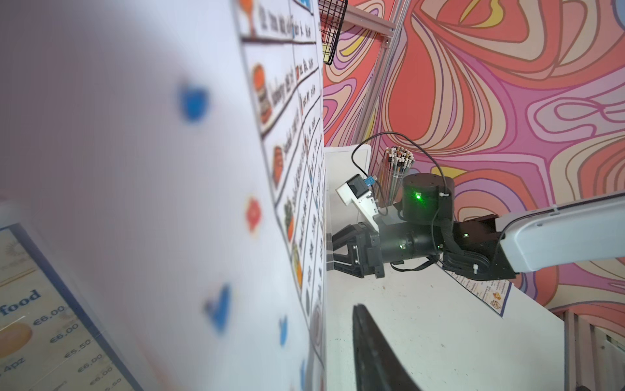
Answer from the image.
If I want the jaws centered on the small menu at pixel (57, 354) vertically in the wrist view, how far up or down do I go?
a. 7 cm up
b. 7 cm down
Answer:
b.
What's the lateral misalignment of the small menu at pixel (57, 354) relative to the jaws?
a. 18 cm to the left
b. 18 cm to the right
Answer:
a.
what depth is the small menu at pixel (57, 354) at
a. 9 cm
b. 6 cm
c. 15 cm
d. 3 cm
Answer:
c.
